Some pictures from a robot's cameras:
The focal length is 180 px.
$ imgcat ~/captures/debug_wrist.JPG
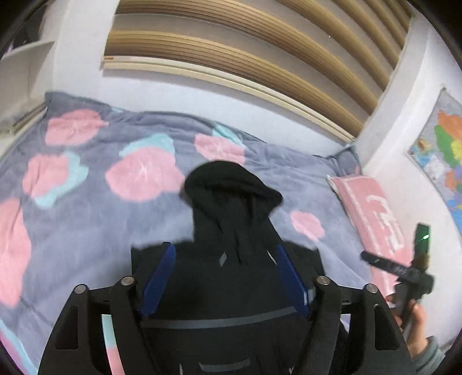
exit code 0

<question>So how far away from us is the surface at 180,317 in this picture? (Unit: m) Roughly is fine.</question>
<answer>0.26 m.</answer>
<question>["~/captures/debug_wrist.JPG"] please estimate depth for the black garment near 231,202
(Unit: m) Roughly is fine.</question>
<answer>0.48 m.</answer>
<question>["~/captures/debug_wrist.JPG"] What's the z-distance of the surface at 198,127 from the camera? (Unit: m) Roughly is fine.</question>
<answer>0.69 m.</answer>
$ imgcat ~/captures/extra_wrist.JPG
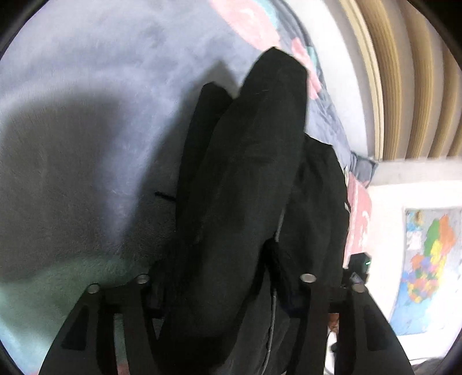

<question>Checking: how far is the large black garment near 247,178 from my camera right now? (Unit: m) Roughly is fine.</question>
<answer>0.10 m.</answer>
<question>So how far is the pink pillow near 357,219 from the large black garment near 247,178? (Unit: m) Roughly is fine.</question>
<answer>0.90 m.</answer>
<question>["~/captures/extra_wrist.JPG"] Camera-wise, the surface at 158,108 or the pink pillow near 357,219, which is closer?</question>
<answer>The surface at 158,108.</answer>
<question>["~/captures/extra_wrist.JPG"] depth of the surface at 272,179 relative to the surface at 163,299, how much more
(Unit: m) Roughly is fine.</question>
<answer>0.04 m.</answer>
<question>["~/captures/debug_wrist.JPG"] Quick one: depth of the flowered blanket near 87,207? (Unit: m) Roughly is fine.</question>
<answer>0.32 m.</answer>
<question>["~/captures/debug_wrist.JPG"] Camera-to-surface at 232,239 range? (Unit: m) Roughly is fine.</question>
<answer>0.41 m.</answer>
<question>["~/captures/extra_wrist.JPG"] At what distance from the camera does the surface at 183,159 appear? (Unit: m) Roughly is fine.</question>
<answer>0.12 m.</answer>
